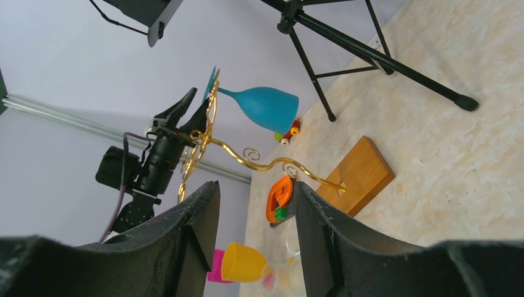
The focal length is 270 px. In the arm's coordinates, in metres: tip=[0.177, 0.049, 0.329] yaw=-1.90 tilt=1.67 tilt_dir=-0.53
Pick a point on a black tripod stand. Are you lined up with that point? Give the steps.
Black tripod stand: at (380, 61)
Going straight down, the gripper lands: right of the image
Gap right in the image ≈ 0.057 m, after correcting for the viewing angle (in raw pixels, the point is left of the landing spot)
Gap up in the image ≈ 0.308 m
Image right, in the arm's axes = (cos(yaw), sin(yaw)) = (cos(-1.90), sin(-1.90)) = (-0.323, -0.946)
Image up, in the arm's axes = (-sin(yaw), cos(yaw)) = (0.946, -0.323)
Move = gap right × image right + gap up × image up = 0.057 × (-0.323, -0.946) + 0.308 × (0.946, -0.323) = (0.273, -0.153) m
New position = tip + move = (0.177, 0.049) + (0.273, -0.153) = (0.450, -0.104) m
Distance to move = √(0.273² + (-0.153)²) = 0.313 m
Lined up (within 0.02 m)? 0.313 ≥ 0.02, so no
